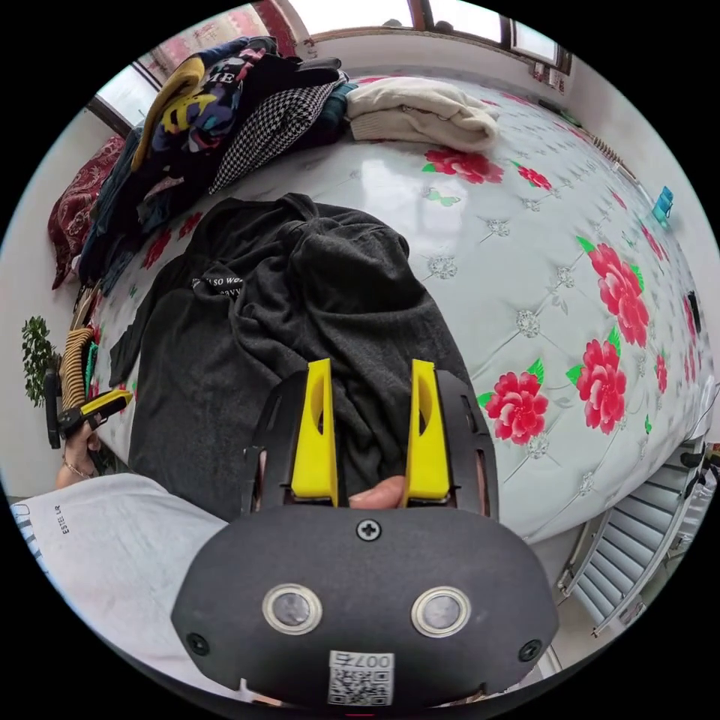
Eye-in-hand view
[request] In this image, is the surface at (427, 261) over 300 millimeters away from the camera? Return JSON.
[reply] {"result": false}
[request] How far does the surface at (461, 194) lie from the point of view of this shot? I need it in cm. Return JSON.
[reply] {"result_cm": 21.1}
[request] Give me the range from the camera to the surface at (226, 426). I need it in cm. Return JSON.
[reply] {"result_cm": 20.7}
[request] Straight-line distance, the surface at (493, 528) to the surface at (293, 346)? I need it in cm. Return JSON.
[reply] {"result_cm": 18.5}
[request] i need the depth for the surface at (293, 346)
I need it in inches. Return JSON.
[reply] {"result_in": 7.3}
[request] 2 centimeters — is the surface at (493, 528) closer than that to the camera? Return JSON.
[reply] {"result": false}
